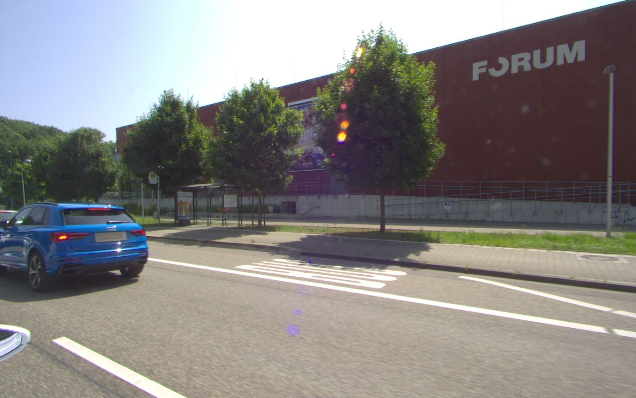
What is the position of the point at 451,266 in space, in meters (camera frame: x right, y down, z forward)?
(3.29, 1.45, 8.04)

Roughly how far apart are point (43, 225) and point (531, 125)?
2448 cm

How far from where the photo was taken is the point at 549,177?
20.4 metres

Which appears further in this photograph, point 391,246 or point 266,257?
point 391,246

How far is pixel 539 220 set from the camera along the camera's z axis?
59.0ft

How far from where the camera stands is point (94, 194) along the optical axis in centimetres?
3127

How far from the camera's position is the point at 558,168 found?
2015 cm

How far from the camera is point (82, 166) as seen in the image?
1161 inches

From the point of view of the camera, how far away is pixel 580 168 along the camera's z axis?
19.5 metres

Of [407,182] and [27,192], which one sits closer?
[407,182]

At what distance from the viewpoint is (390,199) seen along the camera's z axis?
2431 cm

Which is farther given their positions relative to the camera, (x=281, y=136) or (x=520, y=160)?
(x=520, y=160)

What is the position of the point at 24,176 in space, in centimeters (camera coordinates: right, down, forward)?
(-4471, -413, 4941)

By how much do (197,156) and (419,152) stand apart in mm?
14927

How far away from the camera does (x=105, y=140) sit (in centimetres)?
3169

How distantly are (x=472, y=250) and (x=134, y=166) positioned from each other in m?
20.1

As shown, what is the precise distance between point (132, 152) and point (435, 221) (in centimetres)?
1945

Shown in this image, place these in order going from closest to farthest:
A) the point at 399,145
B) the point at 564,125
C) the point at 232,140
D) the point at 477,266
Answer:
the point at 477,266 < the point at 399,145 < the point at 232,140 < the point at 564,125

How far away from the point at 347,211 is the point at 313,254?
16179mm

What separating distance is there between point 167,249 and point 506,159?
68.8 feet

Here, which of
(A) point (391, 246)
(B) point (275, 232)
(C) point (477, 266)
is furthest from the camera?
(B) point (275, 232)

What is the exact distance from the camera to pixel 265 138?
16.8m

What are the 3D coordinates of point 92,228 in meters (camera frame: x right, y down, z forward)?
(-4.15, 0.41, 5.99)
